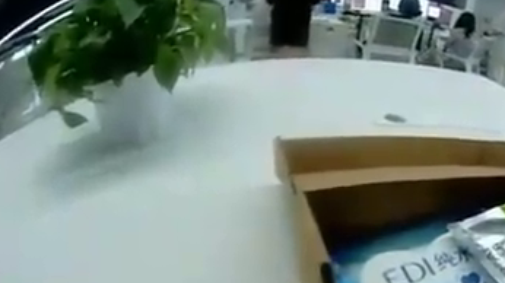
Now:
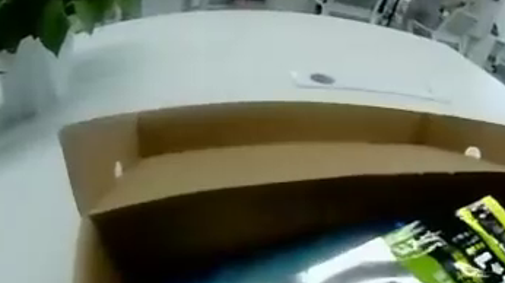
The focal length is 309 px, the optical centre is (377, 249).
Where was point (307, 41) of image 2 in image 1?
[370, 86]
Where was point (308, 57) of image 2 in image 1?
[376, 101]
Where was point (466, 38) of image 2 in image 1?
[502, 68]
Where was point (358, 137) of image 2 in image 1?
[438, 162]
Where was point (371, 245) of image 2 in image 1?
[470, 222]
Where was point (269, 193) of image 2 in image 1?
[413, 186]
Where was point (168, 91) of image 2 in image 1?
[270, 129]
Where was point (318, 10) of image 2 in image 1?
[360, 53]
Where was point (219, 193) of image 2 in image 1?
[387, 184]
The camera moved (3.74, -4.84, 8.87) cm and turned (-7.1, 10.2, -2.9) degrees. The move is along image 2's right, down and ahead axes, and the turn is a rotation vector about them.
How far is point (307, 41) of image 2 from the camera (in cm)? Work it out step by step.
Same point in image 1: (370, 86)
Lens distortion: too large to triangulate
Depth by eye ≈ 52.5 cm
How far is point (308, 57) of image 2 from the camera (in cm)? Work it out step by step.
Same point in image 1: (376, 101)
Lens distortion: too large to triangulate
Depth by eye ≈ 46.0 cm
